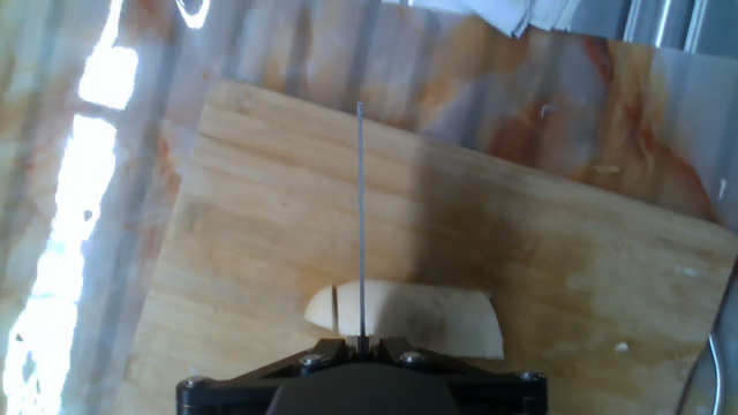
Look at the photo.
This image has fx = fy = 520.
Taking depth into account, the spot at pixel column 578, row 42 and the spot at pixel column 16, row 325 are 0.398 meters apart.
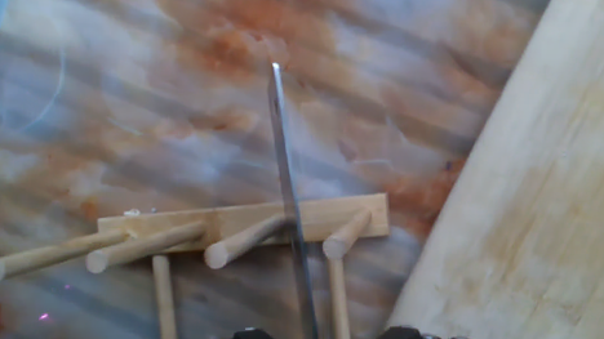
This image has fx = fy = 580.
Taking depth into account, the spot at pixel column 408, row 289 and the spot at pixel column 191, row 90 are 0.157 meters apart.
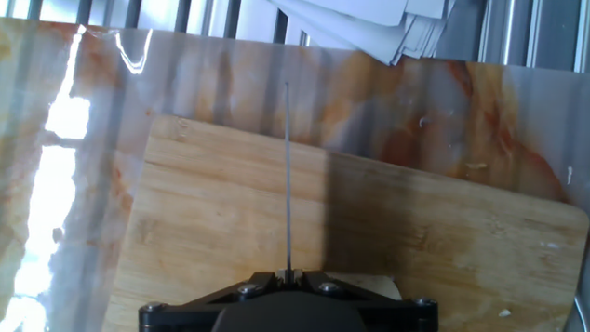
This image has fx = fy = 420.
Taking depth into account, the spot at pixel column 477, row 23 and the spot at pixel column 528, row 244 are 0.176 meters apart.
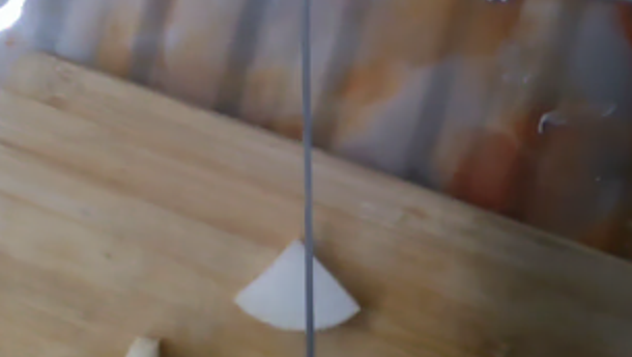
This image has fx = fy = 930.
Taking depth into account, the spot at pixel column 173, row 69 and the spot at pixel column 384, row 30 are 0.086 meters apart.
